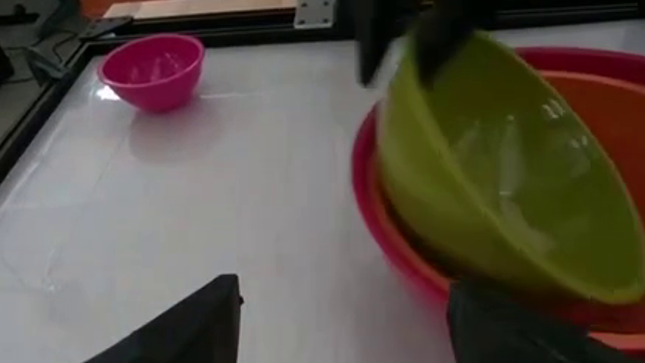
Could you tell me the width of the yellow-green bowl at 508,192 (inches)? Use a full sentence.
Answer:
The yellow-green bowl at 508,192 is approximately 6.3 inches in width.
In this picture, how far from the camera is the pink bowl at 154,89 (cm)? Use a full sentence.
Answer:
The distance between the lens and the pink bowl at 154,89 is 49.4 centimeters.
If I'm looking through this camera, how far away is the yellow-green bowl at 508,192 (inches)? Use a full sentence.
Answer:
Seen from the camera, the yellow-green bowl at 508,192 lies at a depth of 11.9 inches.
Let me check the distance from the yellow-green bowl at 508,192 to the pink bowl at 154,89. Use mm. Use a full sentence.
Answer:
As the crow flies, the yellow-green bowl at 508,192 to the pink bowl at 154,89 is 365 millimeters.
